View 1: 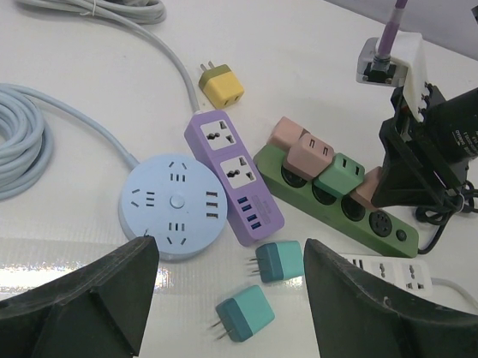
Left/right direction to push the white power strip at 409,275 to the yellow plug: left.
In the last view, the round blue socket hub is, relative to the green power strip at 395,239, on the left.
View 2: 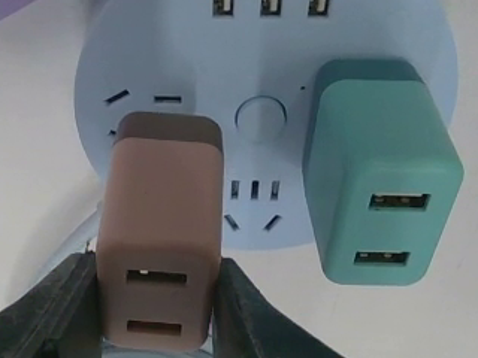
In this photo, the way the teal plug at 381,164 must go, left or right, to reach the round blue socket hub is left.
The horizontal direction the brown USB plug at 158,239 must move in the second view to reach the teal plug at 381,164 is right.
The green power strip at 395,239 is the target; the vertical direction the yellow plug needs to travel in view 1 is down.
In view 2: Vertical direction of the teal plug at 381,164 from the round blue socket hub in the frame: down
